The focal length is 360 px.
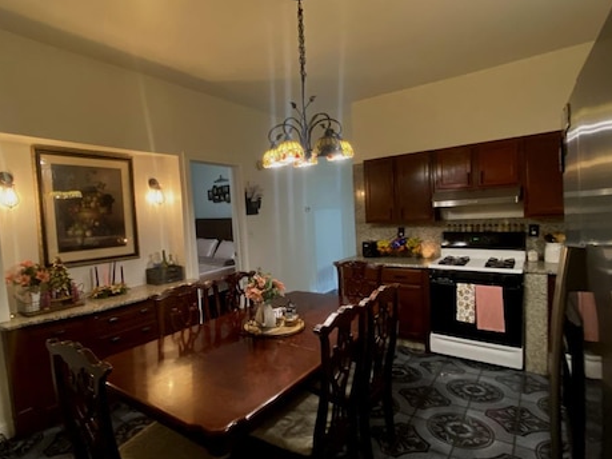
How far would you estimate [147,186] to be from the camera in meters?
3.65

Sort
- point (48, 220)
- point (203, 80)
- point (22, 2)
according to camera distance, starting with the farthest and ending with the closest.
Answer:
point (203, 80) → point (48, 220) → point (22, 2)

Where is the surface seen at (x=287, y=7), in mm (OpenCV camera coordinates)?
(-132, -1432, 2375)

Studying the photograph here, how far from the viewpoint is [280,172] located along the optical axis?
16.2ft

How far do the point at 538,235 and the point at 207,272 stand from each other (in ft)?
12.2

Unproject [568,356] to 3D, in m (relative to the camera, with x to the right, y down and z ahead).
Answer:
(0.60, 0.30, 0.90)

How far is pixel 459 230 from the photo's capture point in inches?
158

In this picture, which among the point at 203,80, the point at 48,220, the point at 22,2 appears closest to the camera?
the point at 22,2

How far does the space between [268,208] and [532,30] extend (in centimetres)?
309

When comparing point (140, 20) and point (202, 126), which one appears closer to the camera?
point (140, 20)

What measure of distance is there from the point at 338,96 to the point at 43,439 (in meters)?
4.17

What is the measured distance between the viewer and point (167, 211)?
378 cm

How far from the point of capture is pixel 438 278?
11.7ft

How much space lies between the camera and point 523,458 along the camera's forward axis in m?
2.19

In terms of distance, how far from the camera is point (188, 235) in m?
3.70

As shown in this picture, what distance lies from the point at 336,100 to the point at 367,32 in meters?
1.65

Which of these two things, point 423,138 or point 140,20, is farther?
point 423,138

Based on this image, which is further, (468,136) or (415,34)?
(468,136)

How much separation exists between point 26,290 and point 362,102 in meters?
3.88

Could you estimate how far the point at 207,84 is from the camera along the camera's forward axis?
11.8 ft

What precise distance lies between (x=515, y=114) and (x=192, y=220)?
3.29 metres

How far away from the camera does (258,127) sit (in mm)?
4584

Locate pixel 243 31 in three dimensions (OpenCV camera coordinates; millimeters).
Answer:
(-465, -1430, 2629)
